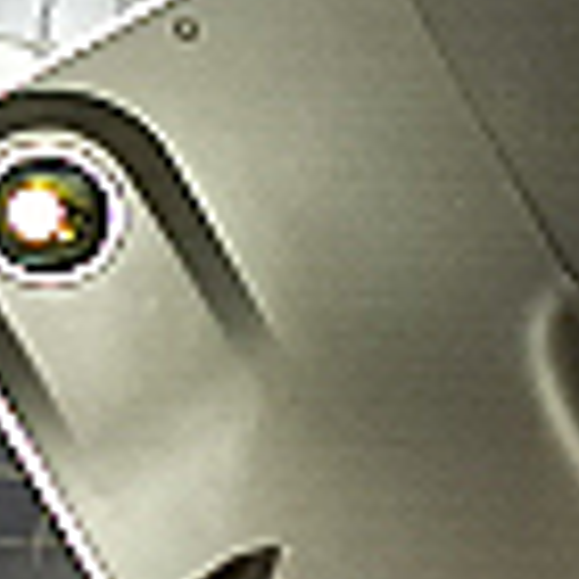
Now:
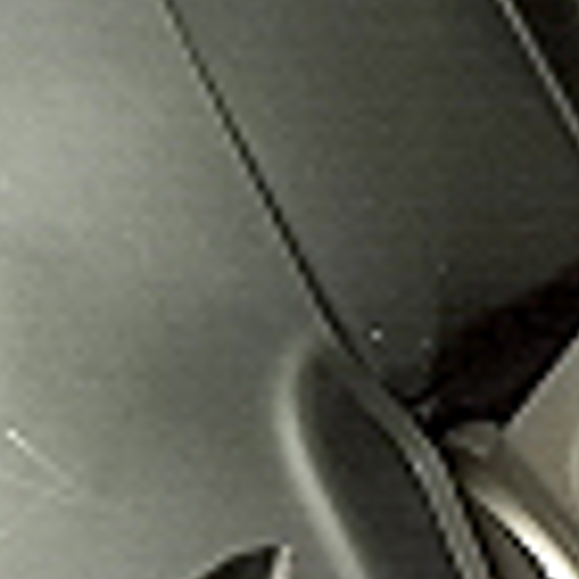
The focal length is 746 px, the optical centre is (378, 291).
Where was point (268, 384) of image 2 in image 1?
[520, 334]
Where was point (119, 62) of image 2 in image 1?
[374, 53]
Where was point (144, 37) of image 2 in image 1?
[393, 28]
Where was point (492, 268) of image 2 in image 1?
out of view
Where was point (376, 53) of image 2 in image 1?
out of view
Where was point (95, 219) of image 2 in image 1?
[362, 194]
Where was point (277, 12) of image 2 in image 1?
out of view
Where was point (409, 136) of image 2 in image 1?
out of view
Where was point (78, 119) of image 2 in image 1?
[344, 108]
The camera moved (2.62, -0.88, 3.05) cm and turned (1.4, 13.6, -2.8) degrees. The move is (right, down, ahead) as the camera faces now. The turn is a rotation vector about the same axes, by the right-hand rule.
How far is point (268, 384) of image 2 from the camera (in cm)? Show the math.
Match in image 1: (520, 334)
Lens distortion: small
Without the rotation = (520, 334) rotated by (-1.4, -13.6, 2.8) degrees = (339, 354)
Disparity in x = 339 - 268 = 71 px
Pixels from centre = 339 - 378 = -39 px
Depth = (focal length · move right - pixels from centre · move ahead) / disparity = (746 · 2.62 - (-39) · 3.05) / 71 = (1954.52 - (-118.95)) / 71 = 2073.47 / 71 = 29.2 cm
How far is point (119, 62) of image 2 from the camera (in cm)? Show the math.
Match in image 1: (374, 53)
Lens distortion: small
Without the rotation = (374, 53) rotated by (-1.4, -13.6, 2.8) degrees = (206, 62)
Disparity in x = 206 - 119 = 87 px
Pixels from centre = 206 - 378 = -172 px
Depth = (focal length · move right - pixels from centre · move ahead) / disparity = (746 · 2.62 - (-172) · 3.05) / 87 = (1954.52 - (-524.6)) / 87 = 2479.12 / 87 = 28.5 cm
